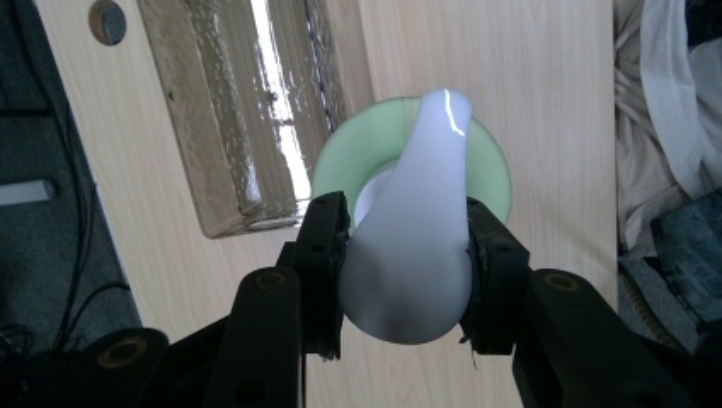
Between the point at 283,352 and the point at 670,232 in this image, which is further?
the point at 670,232

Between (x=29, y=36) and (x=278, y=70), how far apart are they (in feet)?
4.119

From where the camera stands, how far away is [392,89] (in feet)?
1.258

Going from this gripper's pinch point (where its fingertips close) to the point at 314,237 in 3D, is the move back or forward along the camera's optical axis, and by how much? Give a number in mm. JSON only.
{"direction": "back", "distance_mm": 29}

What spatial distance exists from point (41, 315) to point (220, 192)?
1.513 m

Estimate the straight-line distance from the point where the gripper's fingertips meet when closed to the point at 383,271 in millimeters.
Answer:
28

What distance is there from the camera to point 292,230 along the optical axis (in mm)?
442

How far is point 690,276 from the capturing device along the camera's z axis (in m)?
0.348

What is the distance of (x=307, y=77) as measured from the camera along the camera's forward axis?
0.394 metres

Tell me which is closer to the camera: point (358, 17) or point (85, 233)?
point (358, 17)

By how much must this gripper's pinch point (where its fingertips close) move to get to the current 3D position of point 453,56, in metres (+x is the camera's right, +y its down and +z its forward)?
(0.083, -0.153, 0.253)

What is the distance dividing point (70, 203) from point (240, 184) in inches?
46.51

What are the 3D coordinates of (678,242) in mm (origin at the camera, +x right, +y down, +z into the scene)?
(311, 38, 356)

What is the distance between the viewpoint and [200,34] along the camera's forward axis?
15.74 inches

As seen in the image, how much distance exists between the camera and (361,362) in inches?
18.50

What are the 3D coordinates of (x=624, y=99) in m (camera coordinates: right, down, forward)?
(0.286, -0.112, 0.395)

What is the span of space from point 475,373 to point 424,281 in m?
0.425

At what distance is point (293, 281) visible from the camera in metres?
0.072

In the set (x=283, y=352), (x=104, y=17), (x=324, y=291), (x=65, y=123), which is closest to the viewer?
(x=283, y=352)

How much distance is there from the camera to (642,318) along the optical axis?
354mm

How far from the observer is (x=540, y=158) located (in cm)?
37.6

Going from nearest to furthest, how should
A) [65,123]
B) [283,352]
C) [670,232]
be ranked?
[283,352], [670,232], [65,123]

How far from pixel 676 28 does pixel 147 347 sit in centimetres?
46.8

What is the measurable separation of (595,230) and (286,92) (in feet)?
1.179

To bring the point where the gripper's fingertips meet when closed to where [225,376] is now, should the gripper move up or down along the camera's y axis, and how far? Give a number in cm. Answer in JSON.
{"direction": "down", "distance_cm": 1.7}

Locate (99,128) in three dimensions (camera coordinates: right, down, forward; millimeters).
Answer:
(-322, -93, 454)

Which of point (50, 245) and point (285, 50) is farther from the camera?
point (50, 245)
